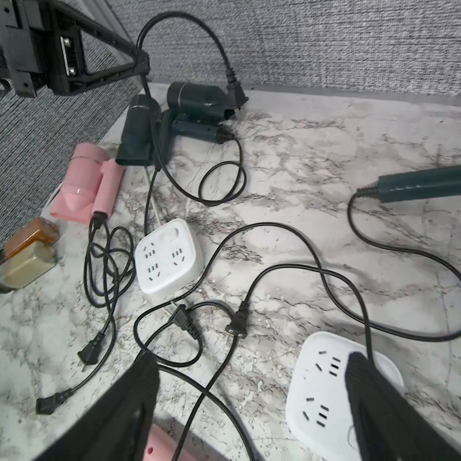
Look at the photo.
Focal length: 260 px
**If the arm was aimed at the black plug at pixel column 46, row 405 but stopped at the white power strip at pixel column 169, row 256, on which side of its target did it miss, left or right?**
right

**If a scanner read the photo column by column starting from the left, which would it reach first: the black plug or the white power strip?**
the black plug

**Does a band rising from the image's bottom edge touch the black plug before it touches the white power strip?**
yes

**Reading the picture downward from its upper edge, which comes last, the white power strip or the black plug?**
the black plug

